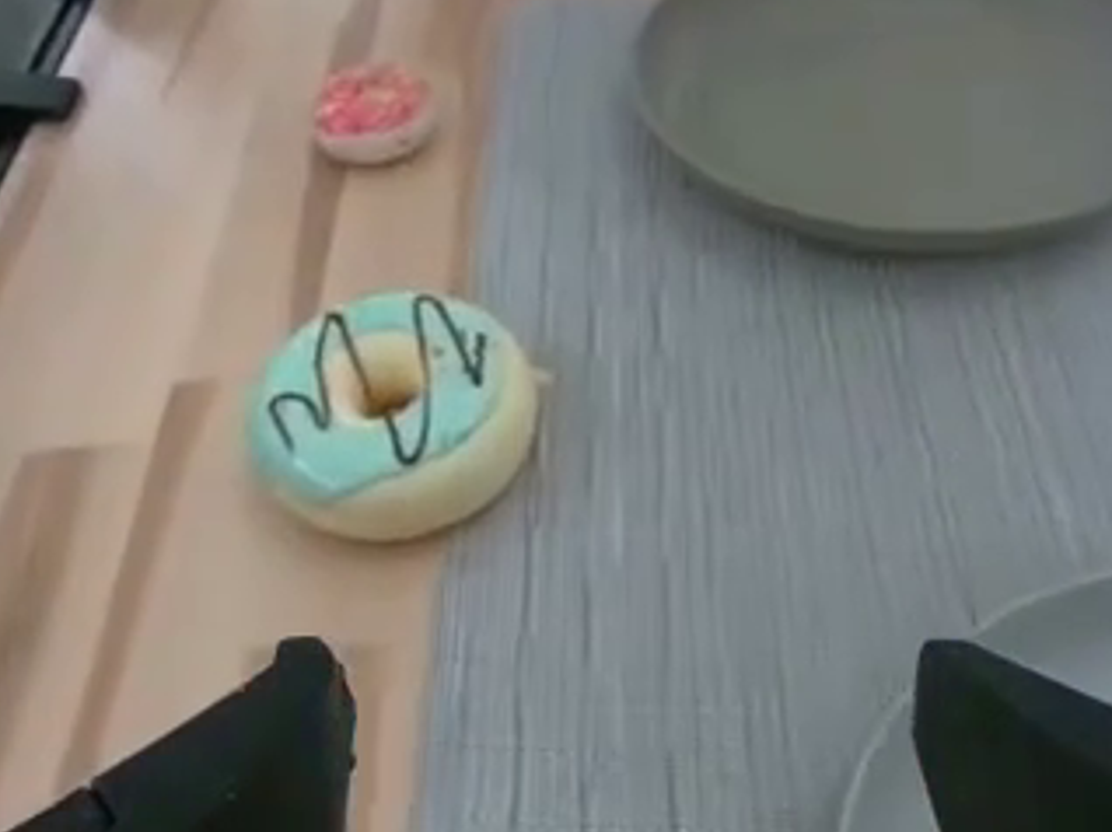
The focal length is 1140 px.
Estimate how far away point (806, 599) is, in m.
0.295
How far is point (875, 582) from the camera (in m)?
0.296
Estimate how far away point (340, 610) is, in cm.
30.7
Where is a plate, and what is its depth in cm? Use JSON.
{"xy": [924, 82], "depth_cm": 42.2}
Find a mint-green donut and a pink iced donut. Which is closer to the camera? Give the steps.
Mint-green donut: pixel (326, 452), depth ~ 30.6 cm
Pink iced donut: pixel (372, 110), depth ~ 42.6 cm
Comparison: 30.6 < 42.6
Closer: mint-green donut
